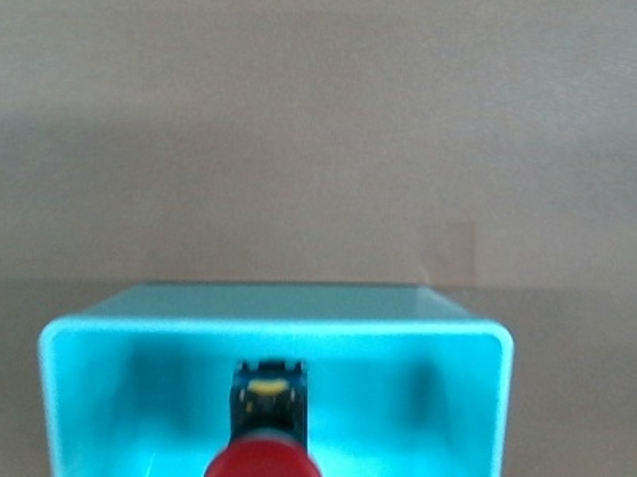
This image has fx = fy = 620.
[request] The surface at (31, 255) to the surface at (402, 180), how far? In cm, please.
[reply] Close to 15.4cm.
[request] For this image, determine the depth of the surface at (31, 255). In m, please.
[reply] The depth is 0.247m.
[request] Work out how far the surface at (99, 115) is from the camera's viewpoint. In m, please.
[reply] Looks like 0.239m.
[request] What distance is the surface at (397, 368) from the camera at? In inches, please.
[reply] 10.3in.
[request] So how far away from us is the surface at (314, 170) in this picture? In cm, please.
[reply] Roughly 24.7cm.
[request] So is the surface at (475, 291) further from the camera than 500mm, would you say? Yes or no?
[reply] No.
